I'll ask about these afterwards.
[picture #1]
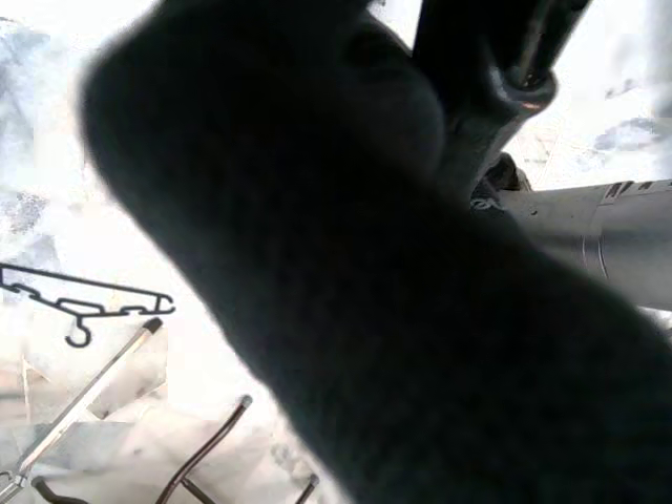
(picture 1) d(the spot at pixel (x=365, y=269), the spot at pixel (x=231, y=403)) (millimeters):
1092
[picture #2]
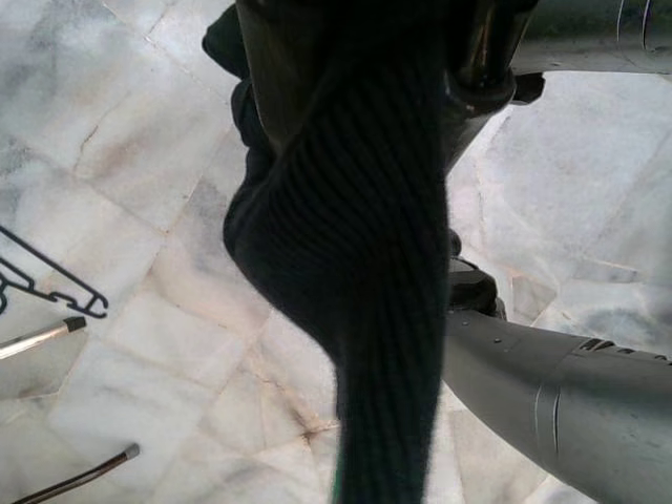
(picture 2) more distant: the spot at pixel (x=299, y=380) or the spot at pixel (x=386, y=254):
spot at pixel (x=299, y=380)
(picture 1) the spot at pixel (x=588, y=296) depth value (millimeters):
75
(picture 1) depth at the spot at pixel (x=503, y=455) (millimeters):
68
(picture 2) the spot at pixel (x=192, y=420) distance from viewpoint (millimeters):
886
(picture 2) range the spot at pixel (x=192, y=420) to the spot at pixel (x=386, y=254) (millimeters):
932
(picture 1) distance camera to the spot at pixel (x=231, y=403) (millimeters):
1068
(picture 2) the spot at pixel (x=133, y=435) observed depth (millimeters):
896
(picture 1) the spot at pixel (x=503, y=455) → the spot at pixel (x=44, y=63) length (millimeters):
847
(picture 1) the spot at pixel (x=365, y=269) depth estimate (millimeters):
77
